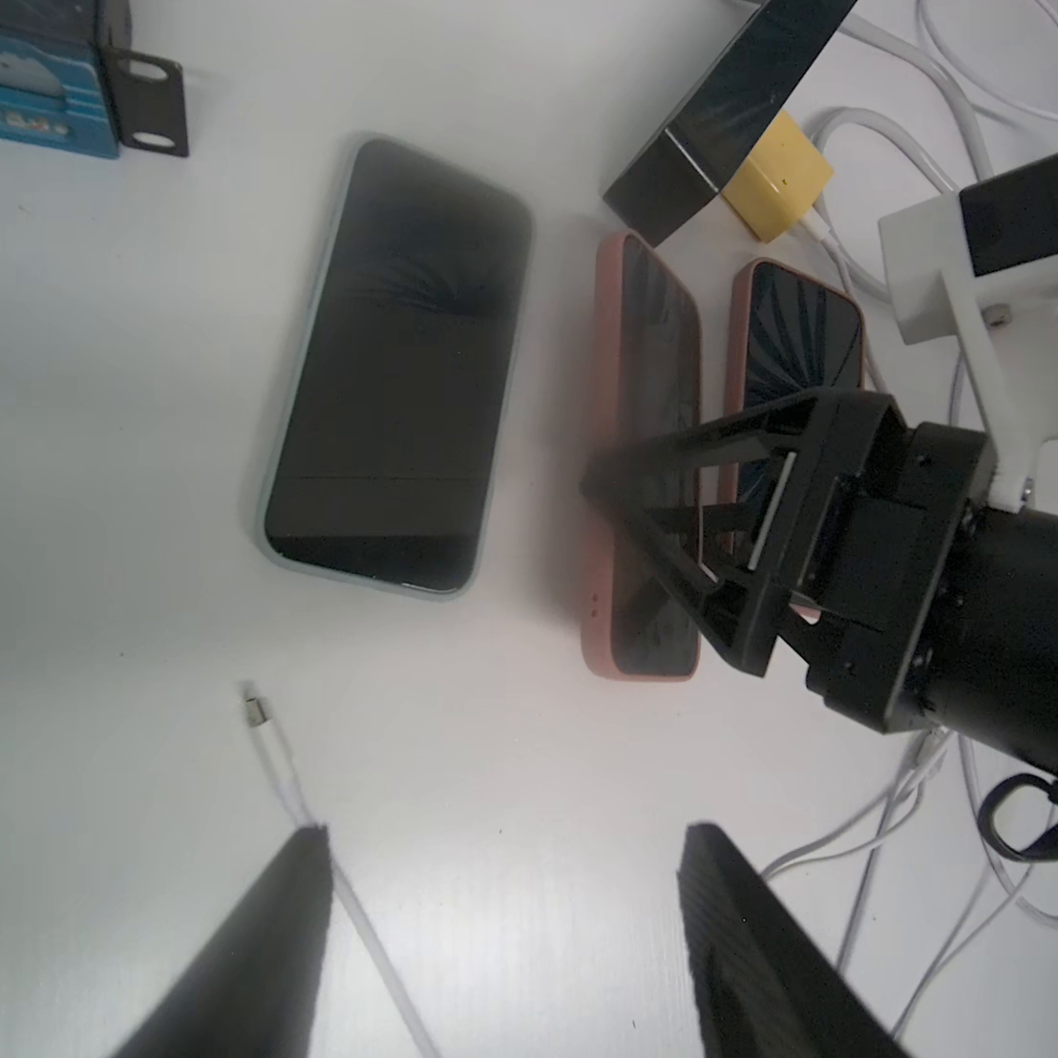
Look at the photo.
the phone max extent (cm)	14.5
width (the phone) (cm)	7.2
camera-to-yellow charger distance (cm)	28.5
